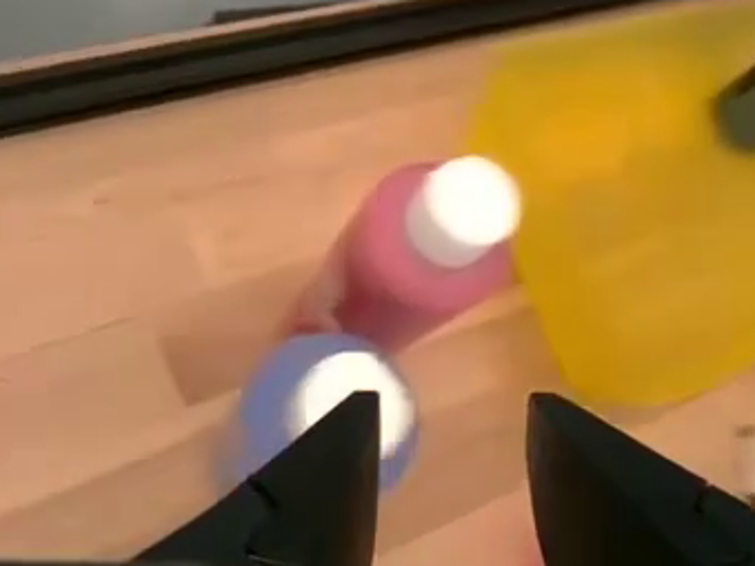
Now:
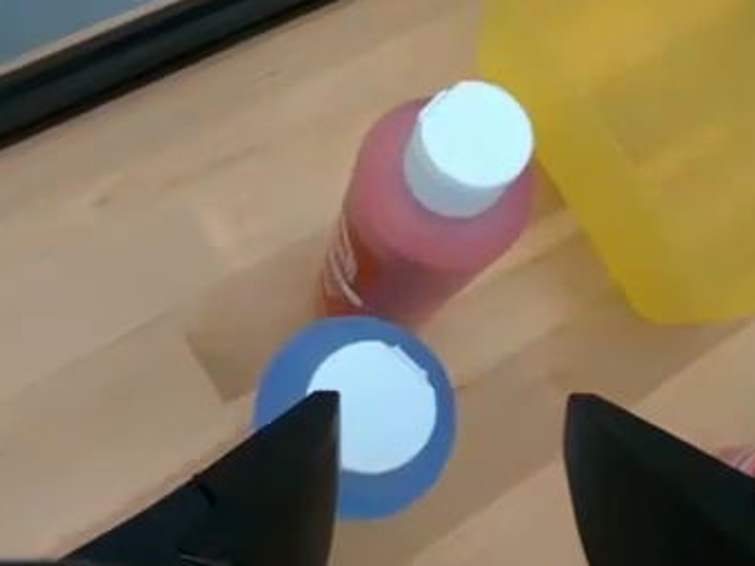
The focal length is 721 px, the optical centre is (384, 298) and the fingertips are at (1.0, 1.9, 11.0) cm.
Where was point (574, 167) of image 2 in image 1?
[534, 249]
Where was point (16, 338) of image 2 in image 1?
out of view
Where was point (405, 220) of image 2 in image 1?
[397, 261]
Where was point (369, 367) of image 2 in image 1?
[358, 374]
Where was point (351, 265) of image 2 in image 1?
[339, 293]
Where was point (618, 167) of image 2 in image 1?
[573, 256]
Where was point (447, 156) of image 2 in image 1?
[446, 213]
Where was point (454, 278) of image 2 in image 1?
[431, 319]
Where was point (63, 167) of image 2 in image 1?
[66, 164]
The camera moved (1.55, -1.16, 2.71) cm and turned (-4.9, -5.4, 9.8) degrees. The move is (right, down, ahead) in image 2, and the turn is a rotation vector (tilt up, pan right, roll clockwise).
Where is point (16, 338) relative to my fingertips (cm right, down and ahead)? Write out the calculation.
Same point in image 1: out of view, so can't triangulate
Estimated depth ≈ 29.3 cm
Right of the camera = (x - centre x) * depth / focal length = (16 - 384) * 29.3 / 721 = -15.0 cm
Down from the camera = (y - centre y) * depth / focal length = (338 - 298) * 29.3 / 721 = 1.6 cm
Offset = (right, down, depth) - fingertips = (-15.0, 1.6, 29.3) - (1.0, 1.9, 11.0) = (-16.0, -0.3, 18.3) cm
Between the fingers? no
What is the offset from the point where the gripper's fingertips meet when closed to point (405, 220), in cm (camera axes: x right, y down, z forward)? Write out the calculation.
Same point in image 1: (397, 261)
Lens distortion: small
Corrected for the turn = (397, 261) rotated by (4.9, 5.4, -9.8) degrees = (453, 191)
Parallax in x = 453 - 405 = 48 px
Pixels from centre = 453 - 384 = 69 px
Depth = (focal length * move right - pixels from centre * move ahead) / parallax = (721 * 1.55 - 69 * 2.71) / 48 = (1117.55 - 186.99) / 48 = 930.56 / 48 = 19.4 cm
Right of the camera = (x - centre x) * depth / focal length = (405 - 384) * 19.4 / 721 = 0.6 cm
Down from the camera = (y - centre y) * depth / focal length = (220 - 298) * 19.4 / 721 = -2.1 cm
Offset = (right, down, depth) - fingertips = (0.6, -2.1, 19.4) - (1.0, 1.9, 11.0) = (-0.4, -4.0, 8.4) cm
Between the fingers? no
